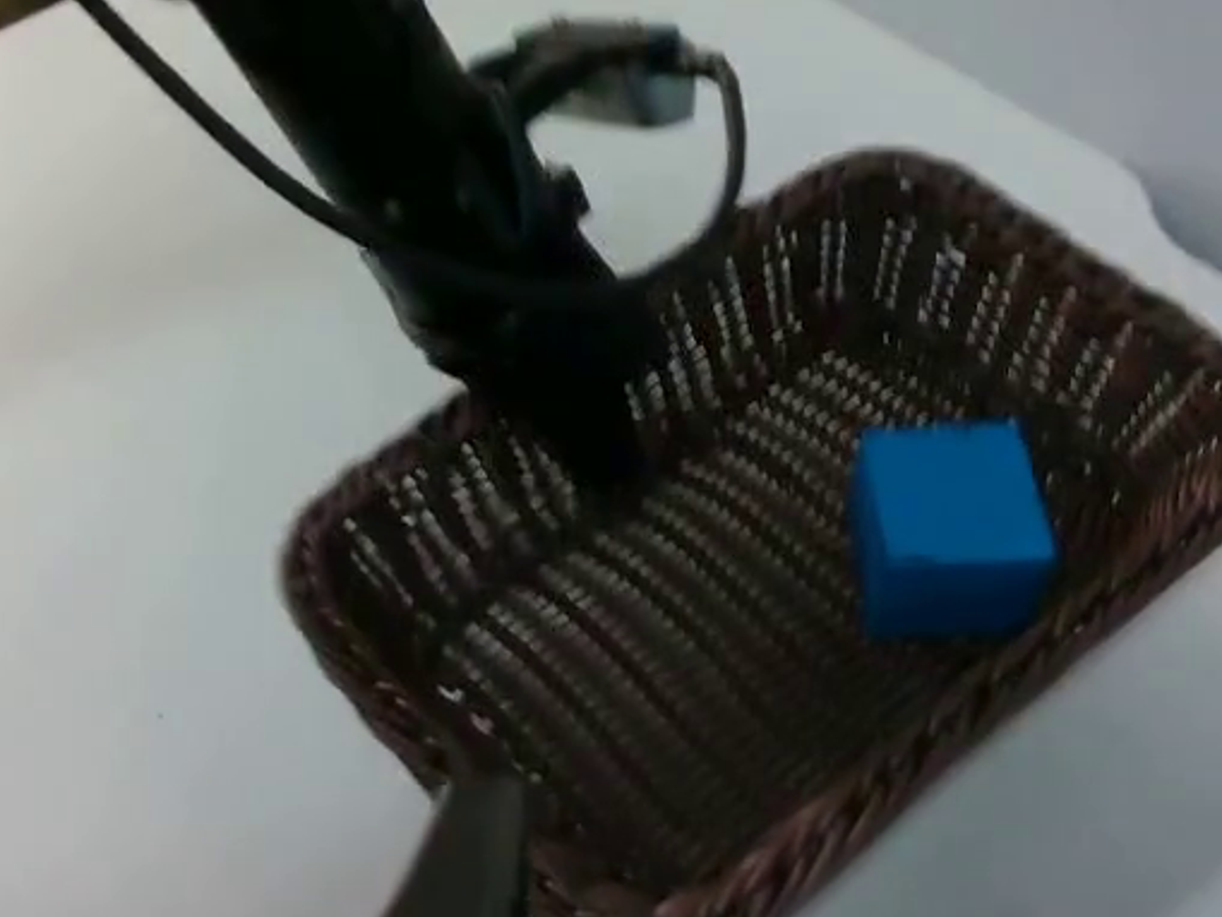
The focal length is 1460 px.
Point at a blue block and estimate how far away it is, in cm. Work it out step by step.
Position in the image: (949, 529)
Edge pixels: (945, 422), (961, 638)
Span in pixels = √((961 - 945)² + (638 - 422)²) = 217 px
Real span ≈ 7.5 cm
Distance from the camera = focal length · real span / span in pixels = 1460 · 7.5 / 217 = 50.5 cm
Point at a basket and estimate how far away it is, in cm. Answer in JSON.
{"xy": [421, 692], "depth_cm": 48.3}
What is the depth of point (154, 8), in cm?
81.0
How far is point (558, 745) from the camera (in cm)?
50.7
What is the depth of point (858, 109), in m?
0.73
